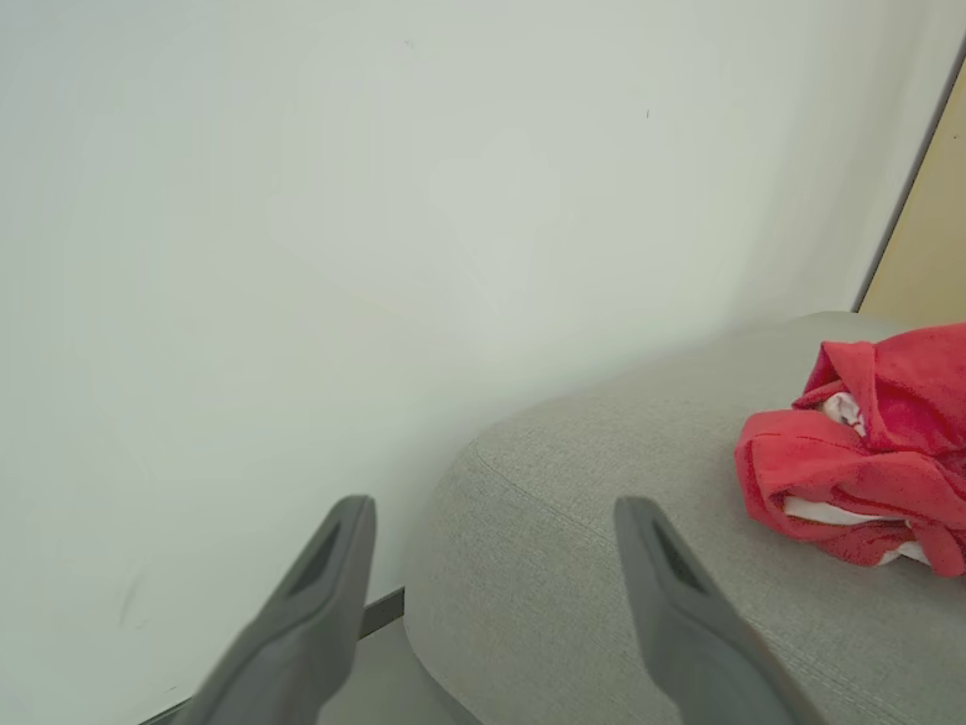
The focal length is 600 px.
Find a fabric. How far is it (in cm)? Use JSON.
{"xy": [912, 449], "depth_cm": 33.3}
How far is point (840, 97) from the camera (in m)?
0.999
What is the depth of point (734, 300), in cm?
107.1
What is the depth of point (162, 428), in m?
0.415
